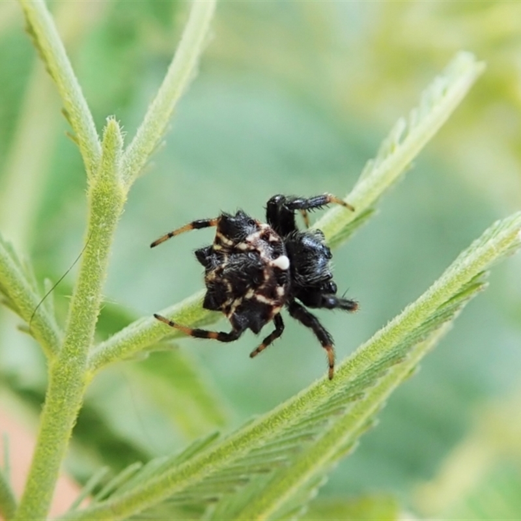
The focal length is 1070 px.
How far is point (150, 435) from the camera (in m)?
0.068
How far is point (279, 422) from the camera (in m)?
0.043
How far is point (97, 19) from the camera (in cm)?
7.3
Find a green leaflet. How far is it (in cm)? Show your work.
Pixel: (333, 219)
Endpoints: (92, 368), (483, 66)
Size in pixels = √((483 - 92)² + (368 - 66)²) = 494 px
True size ≈ 2.2 cm
Distance = focal length × true size / size in pixels = 1070 × 2.2 / 494 = 4.8 cm
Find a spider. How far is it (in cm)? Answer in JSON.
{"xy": [267, 271], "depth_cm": 5.6}
